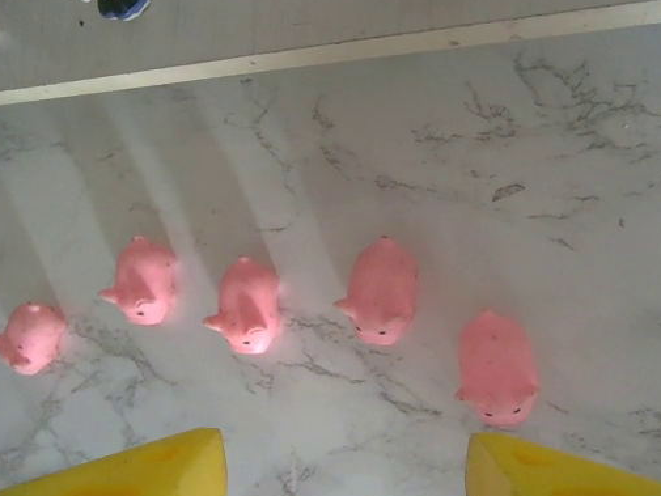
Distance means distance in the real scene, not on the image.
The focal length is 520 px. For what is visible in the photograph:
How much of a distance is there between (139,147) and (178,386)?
145 millimetres

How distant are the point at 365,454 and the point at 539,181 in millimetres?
151

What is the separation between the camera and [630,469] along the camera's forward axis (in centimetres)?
20.3

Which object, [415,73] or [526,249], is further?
[415,73]

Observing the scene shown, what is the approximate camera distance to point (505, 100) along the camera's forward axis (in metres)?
0.235

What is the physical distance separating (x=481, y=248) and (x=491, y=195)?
0.024 metres

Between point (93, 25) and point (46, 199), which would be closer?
point (93, 25)

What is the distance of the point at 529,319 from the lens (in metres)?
0.223

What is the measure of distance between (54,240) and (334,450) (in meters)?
0.226

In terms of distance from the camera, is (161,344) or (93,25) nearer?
(93,25)

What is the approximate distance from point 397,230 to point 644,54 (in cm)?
13.0

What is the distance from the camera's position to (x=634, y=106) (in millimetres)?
214

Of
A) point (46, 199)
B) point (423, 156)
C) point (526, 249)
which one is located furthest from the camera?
point (46, 199)

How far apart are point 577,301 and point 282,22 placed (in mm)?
169

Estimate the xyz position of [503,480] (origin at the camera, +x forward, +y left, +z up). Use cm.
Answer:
(7.1, -2.4, -3.3)

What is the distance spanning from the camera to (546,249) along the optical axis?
0.223 m

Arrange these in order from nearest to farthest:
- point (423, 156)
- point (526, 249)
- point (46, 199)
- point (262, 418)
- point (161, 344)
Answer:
point (526, 249), point (423, 156), point (262, 418), point (161, 344), point (46, 199)

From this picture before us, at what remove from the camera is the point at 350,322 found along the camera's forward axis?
25.5 centimetres

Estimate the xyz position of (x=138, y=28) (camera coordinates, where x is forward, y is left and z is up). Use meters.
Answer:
(0.238, 0.088, 0.100)

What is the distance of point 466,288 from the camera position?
0.234 metres

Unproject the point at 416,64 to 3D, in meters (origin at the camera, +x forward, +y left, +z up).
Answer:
(0.253, -0.042, 0.090)

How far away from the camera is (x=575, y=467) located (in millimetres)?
72

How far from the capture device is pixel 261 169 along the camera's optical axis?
0.282m
